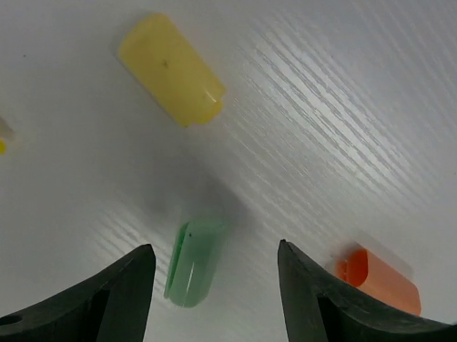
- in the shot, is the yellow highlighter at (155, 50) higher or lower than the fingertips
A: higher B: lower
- A
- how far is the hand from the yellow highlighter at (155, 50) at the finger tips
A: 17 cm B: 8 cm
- B
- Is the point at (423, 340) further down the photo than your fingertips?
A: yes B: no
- A
